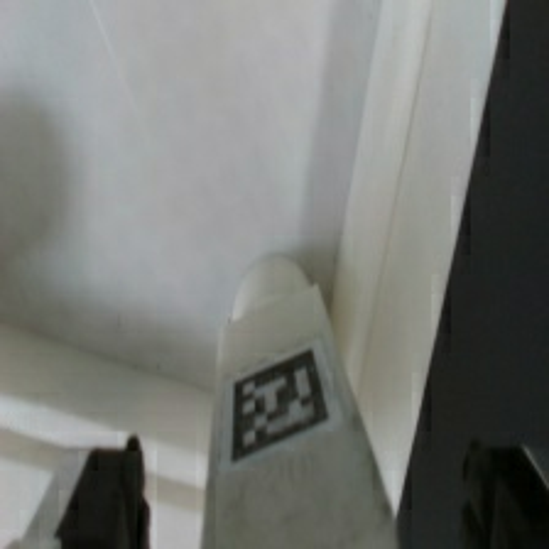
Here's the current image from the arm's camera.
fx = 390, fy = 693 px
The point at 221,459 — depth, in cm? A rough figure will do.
7 cm.
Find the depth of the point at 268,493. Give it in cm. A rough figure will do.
7 cm.
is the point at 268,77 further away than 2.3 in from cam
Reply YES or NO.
YES.
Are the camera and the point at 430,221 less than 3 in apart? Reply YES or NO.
NO.
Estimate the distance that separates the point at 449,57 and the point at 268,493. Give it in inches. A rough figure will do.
3 in.
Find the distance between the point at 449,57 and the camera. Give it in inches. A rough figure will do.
4 in.
